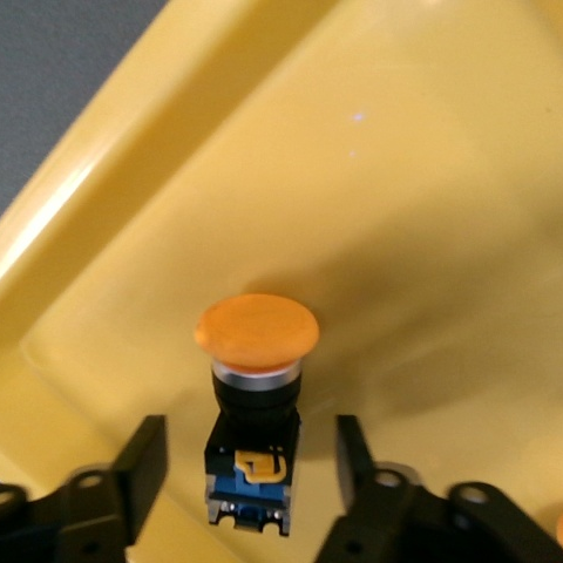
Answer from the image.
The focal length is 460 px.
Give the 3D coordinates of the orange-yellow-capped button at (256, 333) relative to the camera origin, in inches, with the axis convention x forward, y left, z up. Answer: 5.2, 0.2, -0.6
